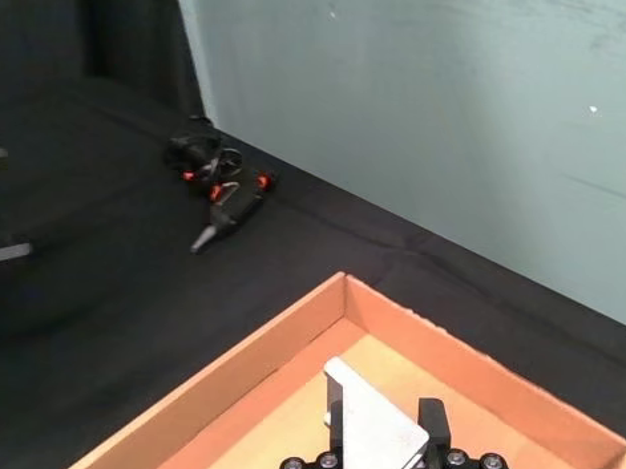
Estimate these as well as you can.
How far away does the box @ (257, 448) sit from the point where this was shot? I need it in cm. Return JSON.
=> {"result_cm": 29.8}
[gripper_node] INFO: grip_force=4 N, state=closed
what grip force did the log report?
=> 4 N
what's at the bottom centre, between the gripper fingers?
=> It's a white, flat-faced block-like piece with a straight edge.
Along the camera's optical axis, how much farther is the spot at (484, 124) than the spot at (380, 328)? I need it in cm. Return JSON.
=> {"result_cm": 31.8}
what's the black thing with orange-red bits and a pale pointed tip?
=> a dark handheld tool with a cable
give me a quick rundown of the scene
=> A gripper at the bottom of the frame has a white piece between its fingers, over an open orange-brown box. Behind it is a black cloth surface with a dark tool with orange-red accents lying on it. A plain grey-blue panel stands at the back right.
